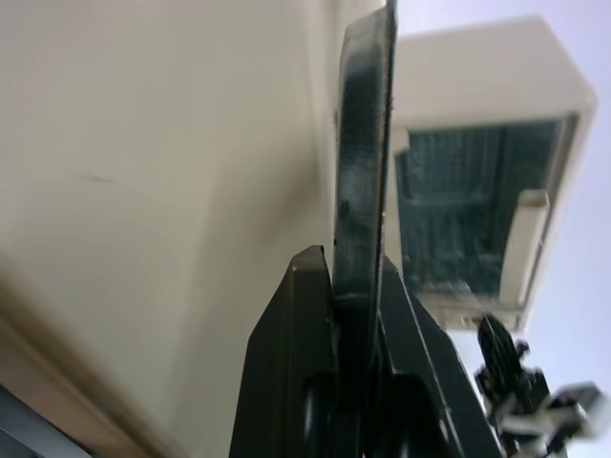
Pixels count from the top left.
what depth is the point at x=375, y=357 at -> ~0.062 m
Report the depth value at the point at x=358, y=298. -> ~0.062 m
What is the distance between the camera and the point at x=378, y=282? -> ~0.061 m
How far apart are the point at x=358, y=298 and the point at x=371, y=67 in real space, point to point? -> ~0.038 m
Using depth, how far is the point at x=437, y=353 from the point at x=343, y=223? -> ~0.026 m
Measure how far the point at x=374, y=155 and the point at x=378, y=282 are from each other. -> ~0.021 m
